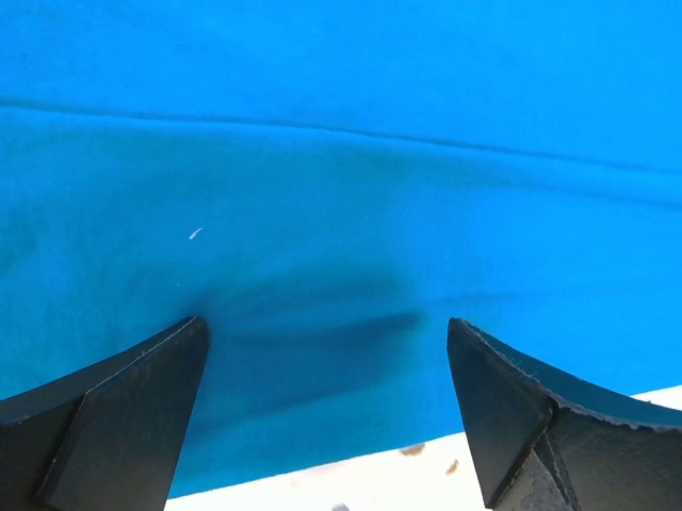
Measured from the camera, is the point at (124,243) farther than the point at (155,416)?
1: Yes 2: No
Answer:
1
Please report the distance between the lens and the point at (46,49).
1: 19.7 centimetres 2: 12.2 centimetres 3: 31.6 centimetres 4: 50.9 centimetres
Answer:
2
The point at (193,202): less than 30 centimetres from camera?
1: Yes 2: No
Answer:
1
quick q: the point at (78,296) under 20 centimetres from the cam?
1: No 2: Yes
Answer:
2
